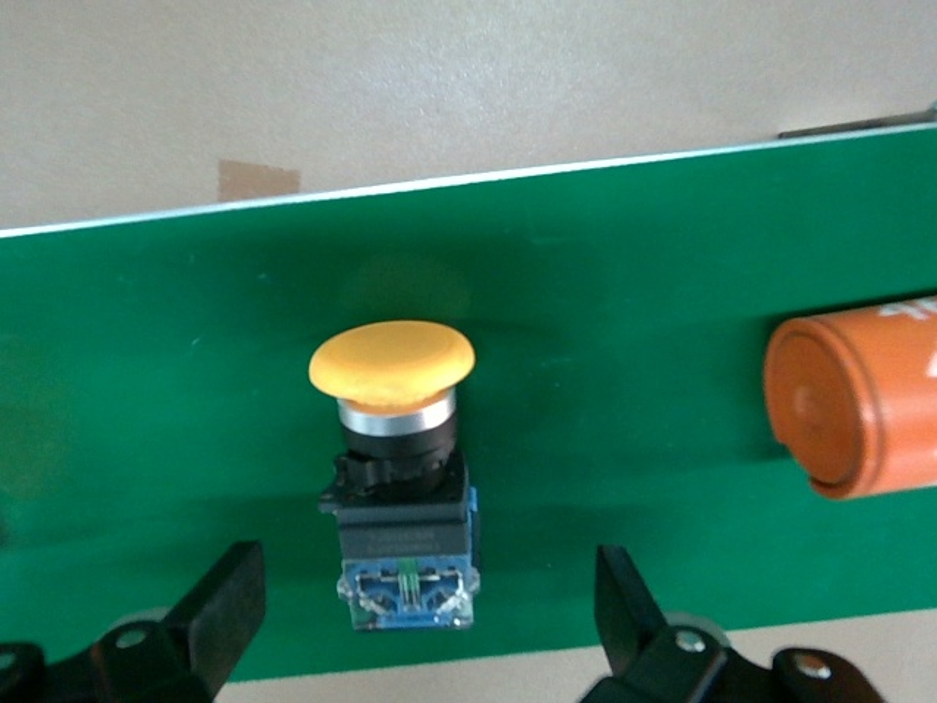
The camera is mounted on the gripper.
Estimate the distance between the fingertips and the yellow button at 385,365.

65 mm

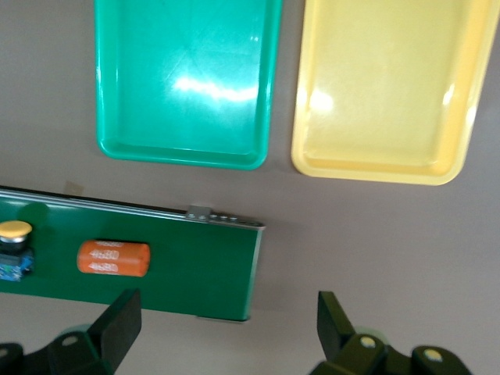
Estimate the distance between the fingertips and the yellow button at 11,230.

407 mm

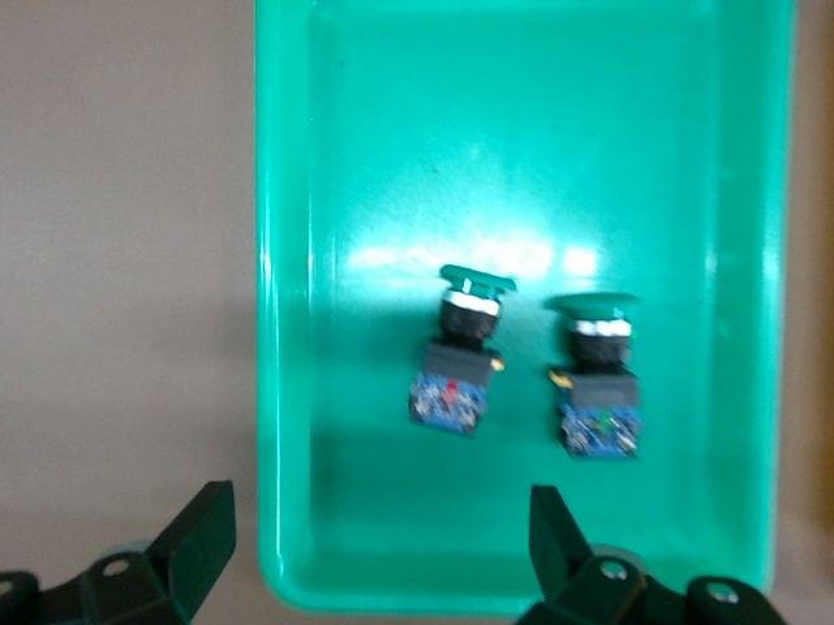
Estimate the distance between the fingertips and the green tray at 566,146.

198 mm

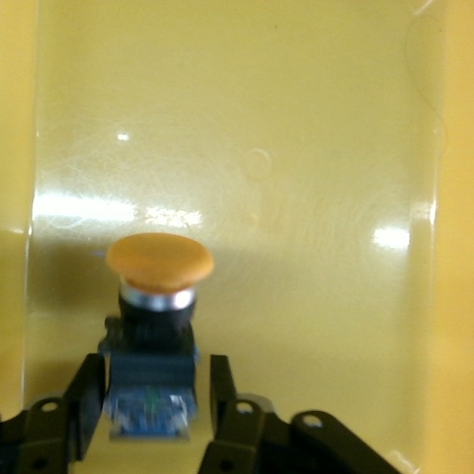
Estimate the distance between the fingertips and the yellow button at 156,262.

59 mm

